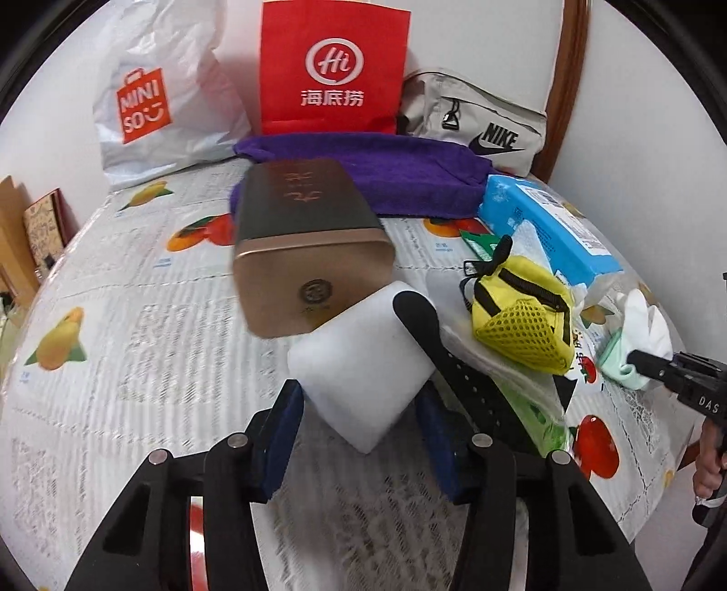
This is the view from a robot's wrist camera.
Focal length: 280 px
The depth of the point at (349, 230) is 12.9 cm.
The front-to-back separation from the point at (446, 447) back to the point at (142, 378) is 5.1 cm.
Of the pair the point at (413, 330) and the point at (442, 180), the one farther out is the point at (442, 180).
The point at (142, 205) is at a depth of 25.3 cm.
